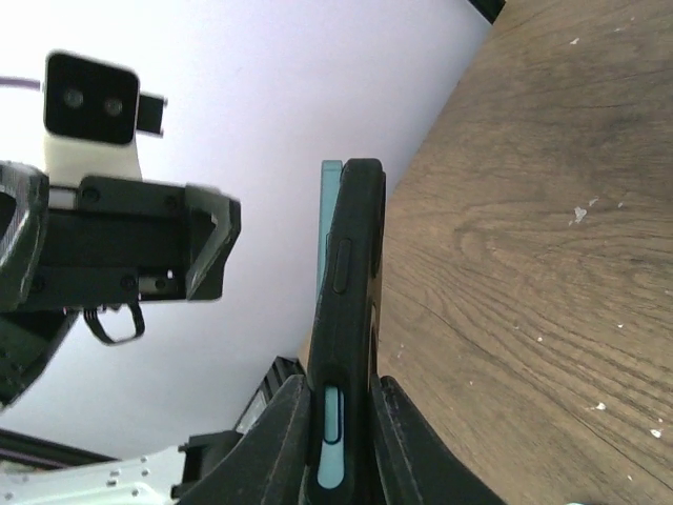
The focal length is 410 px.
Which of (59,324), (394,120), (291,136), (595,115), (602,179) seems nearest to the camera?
(59,324)

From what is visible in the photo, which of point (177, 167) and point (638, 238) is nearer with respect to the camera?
point (638, 238)

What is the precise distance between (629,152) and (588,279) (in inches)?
4.67

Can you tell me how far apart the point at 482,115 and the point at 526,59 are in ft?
0.28

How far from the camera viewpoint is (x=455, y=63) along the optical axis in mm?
729

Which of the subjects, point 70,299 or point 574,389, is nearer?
point 70,299

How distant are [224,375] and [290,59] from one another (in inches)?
21.40

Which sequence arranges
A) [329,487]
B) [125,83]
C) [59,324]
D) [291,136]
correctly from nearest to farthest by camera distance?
[329,487]
[125,83]
[59,324]
[291,136]

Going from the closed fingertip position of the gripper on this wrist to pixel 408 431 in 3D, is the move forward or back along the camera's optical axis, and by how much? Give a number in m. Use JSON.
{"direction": "back", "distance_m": 0.030}

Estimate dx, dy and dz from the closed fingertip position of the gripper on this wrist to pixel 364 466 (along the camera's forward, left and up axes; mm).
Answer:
(-14, -4, -8)

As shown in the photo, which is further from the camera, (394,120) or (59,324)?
(394,120)

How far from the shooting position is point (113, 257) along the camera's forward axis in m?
0.21

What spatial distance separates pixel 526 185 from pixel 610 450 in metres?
0.26

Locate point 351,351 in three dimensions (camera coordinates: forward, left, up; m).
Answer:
(0.089, -0.004, -0.022)

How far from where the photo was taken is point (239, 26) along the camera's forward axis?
605 mm

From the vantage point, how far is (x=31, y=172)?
5.56 inches

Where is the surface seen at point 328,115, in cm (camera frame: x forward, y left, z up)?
(67.9, 1.0, 22.7)

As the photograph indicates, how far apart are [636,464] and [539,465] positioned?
61mm

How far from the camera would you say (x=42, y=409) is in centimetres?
64.5

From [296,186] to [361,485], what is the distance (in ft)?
2.08

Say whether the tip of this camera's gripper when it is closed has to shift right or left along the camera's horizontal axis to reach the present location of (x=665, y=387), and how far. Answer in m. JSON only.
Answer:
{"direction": "right", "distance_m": 0.198}

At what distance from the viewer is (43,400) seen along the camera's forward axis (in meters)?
0.64

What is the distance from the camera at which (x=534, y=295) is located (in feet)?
1.16

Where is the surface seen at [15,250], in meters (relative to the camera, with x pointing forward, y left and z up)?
(0.144, 0.113, 0.001)

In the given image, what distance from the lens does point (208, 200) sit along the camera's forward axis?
19.5cm

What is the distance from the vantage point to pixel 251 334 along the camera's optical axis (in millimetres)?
727

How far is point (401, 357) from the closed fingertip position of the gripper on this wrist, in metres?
0.38
